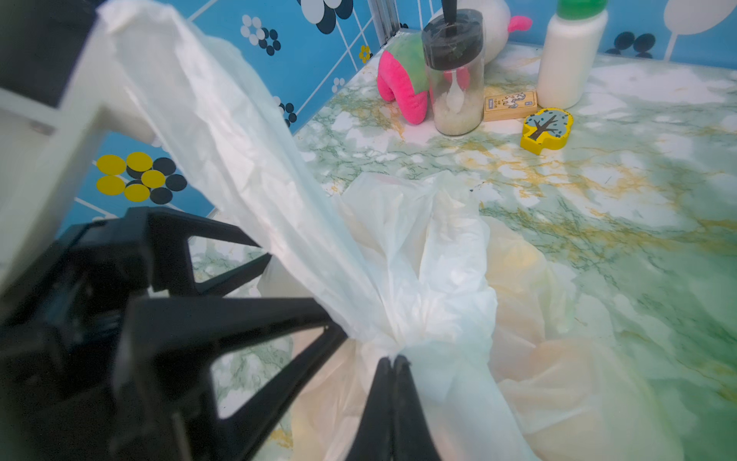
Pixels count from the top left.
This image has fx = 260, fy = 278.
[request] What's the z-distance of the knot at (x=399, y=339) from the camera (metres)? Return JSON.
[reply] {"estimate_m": 0.111}
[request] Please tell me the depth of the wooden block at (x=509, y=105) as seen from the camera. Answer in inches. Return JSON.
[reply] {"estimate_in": 12.6}
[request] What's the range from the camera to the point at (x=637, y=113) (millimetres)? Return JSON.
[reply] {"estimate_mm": 283}
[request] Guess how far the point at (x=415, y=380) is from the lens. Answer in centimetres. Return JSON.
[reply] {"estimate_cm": 9.7}
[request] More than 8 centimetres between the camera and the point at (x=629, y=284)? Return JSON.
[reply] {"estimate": true}
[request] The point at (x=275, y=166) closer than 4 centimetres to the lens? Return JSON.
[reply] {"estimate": false}
